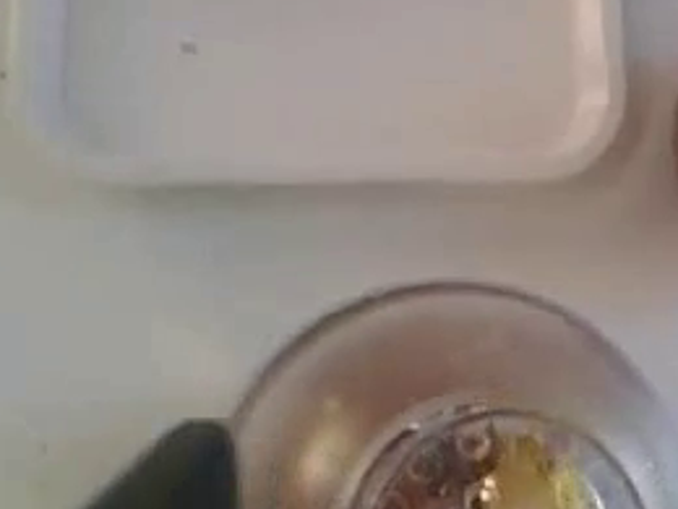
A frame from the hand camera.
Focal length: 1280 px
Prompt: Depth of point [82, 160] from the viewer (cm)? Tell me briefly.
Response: Looks like 38.1 cm.

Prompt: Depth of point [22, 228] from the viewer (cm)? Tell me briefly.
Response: Looks like 38.2 cm.

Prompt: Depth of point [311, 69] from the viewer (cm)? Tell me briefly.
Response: Looks like 39.0 cm.

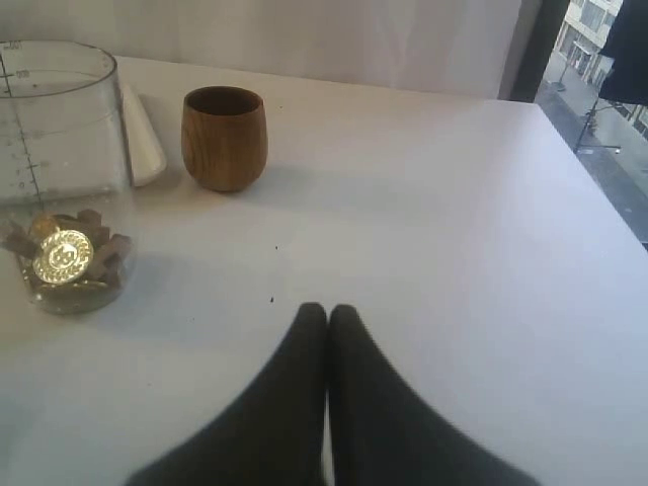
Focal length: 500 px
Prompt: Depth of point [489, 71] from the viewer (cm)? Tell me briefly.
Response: Looks like 71.2 cm.

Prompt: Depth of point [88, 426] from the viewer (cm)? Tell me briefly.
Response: Looks like 26.5 cm.

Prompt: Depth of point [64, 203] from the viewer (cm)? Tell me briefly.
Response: Looks like 28.0 cm.

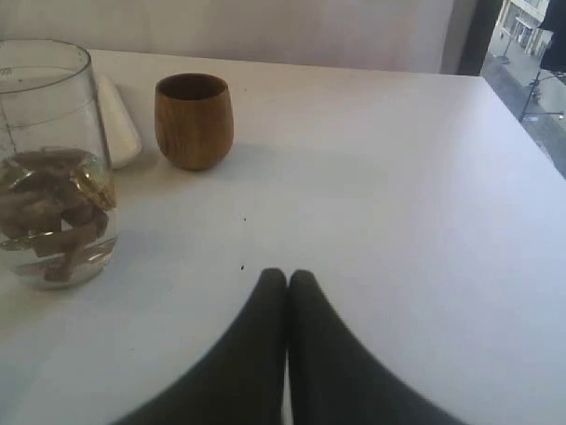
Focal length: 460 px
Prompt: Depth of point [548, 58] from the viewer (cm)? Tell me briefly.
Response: Looks like 162.3 cm.

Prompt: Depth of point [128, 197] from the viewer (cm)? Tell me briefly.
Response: Looks like 42.4 cm.

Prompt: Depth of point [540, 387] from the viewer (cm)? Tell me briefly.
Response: Looks like 28.8 cm.

